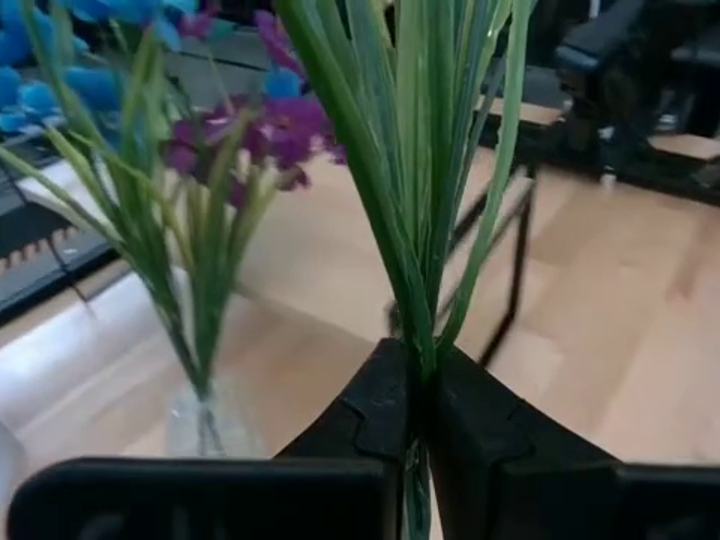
**Question:** i need the depth for the spot at (518, 320)
**Answer:** 464 mm

**Question:** I want to know how far the bundled green stems at (414, 348) is from the camera.
**Answer:** 95 mm

**Question:** Work out how far the spot at (699, 236) is from the camera's viewpoint.
**Answer:** 542 mm

